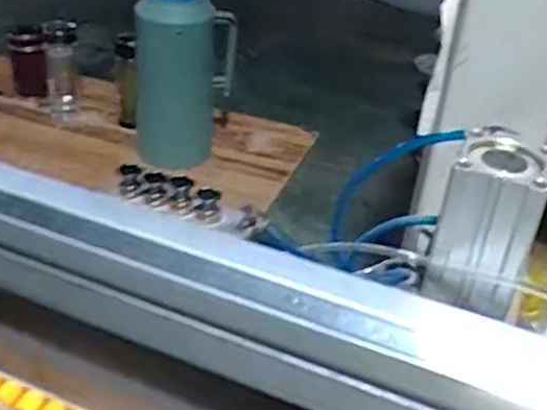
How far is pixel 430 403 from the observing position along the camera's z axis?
20.01 inches

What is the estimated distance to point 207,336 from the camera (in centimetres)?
56.2

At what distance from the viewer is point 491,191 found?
1.611 ft

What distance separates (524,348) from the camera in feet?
1.641

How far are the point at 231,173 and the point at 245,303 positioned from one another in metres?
0.905

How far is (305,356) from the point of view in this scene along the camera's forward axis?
1.735 feet

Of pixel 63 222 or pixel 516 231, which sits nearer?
pixel 516 231

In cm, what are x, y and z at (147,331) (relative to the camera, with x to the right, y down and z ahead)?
(-10.3, 10.4, 58.7)

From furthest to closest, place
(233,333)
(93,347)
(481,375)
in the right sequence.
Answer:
(93,347) → (233,333) → (481,375)

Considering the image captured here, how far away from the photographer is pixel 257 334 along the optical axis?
538mm

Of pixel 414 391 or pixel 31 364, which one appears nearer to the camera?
pixel 414 391

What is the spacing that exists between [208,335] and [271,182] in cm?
85.2

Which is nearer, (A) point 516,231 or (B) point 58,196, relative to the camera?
(A) point 516,231

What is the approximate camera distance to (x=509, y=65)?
2.777 ft

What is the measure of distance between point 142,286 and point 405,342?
203 millimetres

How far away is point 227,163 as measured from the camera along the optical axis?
1431mm

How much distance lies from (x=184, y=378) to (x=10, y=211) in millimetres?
208

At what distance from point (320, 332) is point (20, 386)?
0.401 metres

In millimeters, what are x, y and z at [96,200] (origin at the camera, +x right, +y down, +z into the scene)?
(-148, -3, 594)

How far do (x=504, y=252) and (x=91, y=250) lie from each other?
0.308 meters

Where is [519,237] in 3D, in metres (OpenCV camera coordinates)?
(0.169, 0.022, 0.501)

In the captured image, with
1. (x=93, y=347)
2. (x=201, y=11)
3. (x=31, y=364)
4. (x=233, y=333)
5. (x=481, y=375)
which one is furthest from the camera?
(x=201, y=11)

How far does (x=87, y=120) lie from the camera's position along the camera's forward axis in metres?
1.523
